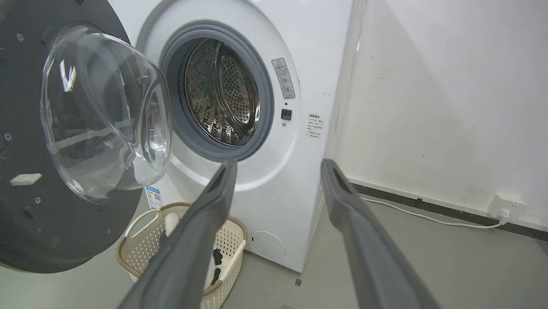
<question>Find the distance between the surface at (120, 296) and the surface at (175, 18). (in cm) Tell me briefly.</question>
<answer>Estimated: 70.8 centimeters.</answer>
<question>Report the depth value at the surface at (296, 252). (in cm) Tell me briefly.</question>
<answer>The camera is 57.8 centimeters from the surface at (296, 252).</answer>
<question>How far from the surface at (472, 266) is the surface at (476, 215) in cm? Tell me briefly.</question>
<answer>approx 26.8 centimeters</answer>
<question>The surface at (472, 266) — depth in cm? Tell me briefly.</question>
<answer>It's roughly 67.5 centimeters from the lens.</answer>
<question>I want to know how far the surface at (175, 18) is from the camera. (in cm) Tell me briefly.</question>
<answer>Close to 47.2 centimeters.</answer>
